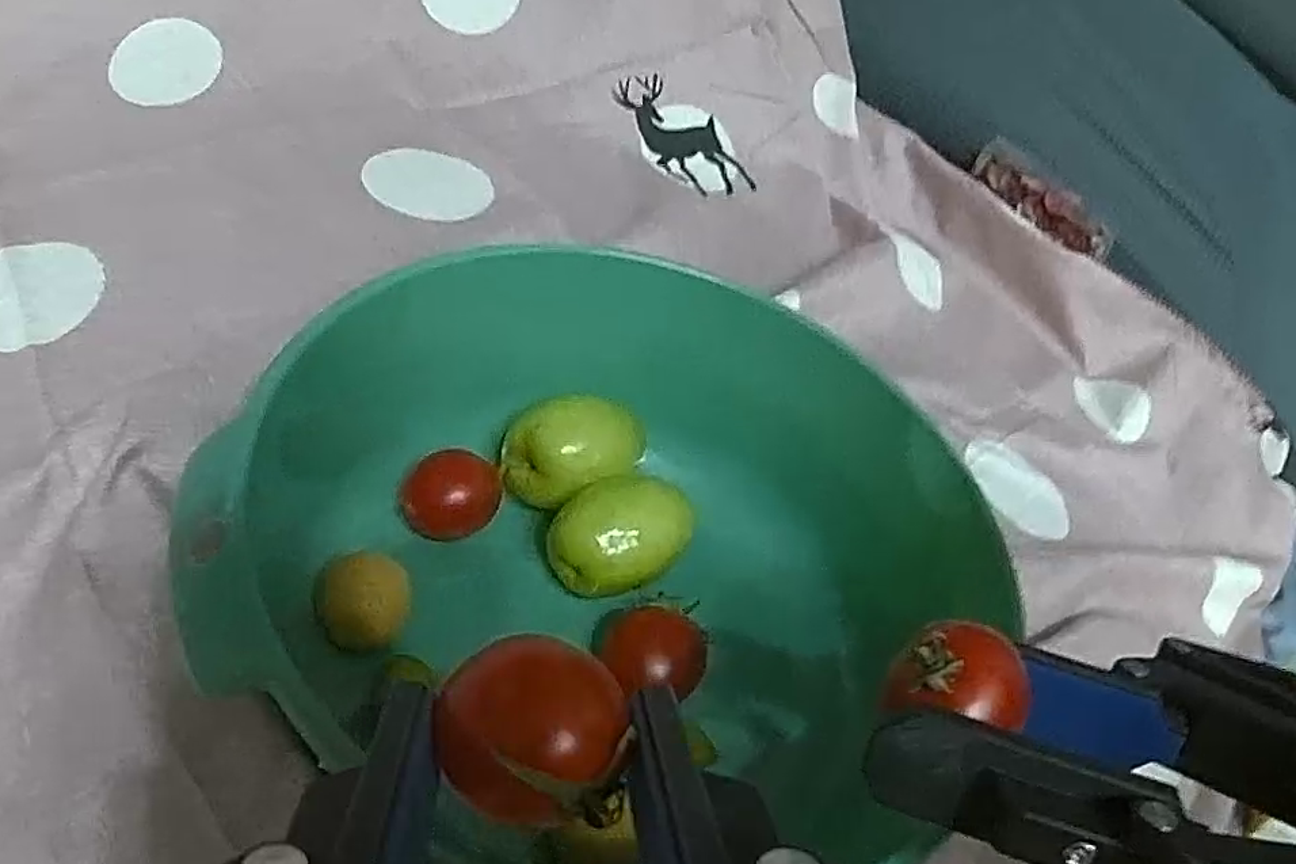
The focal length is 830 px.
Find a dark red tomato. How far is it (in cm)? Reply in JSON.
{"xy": [453, 493], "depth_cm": 25.6}
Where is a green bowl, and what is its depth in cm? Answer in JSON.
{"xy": [845, 529], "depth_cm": 26.8}
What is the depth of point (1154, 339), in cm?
49.8
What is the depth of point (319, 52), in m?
0.436
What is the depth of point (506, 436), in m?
0.274
